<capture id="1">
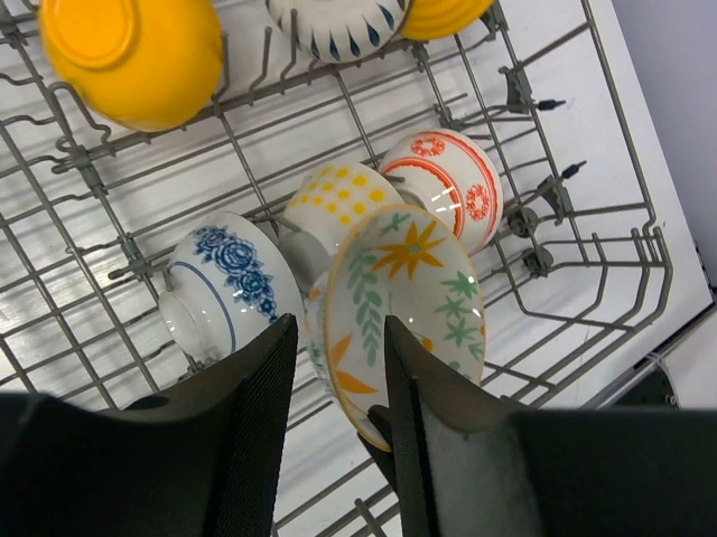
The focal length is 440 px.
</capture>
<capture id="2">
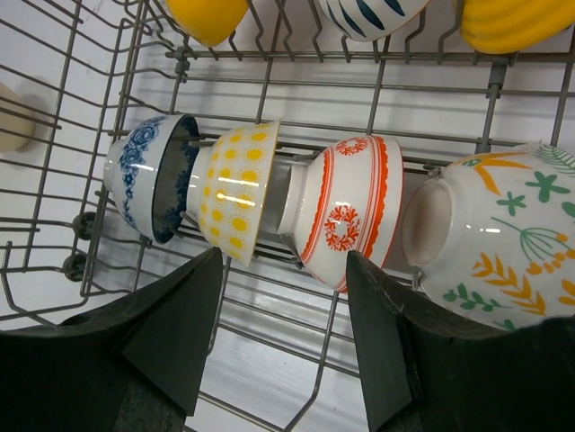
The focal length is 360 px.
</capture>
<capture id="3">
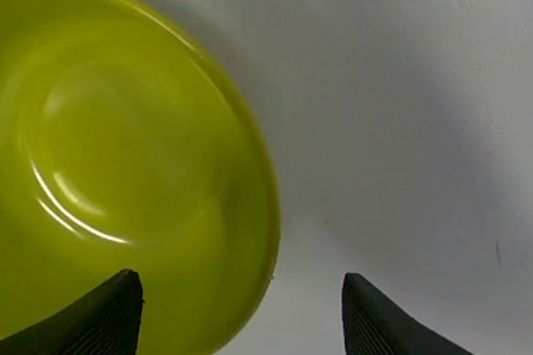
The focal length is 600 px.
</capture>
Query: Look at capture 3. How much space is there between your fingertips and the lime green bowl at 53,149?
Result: 3.3 inches from the fingertips.
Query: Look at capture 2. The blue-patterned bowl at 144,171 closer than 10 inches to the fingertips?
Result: Yes.
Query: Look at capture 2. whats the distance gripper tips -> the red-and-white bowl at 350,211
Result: I'd put it at 2.5 inches.
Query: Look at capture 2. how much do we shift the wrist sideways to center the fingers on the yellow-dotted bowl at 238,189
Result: Close to 1.3 inches left.
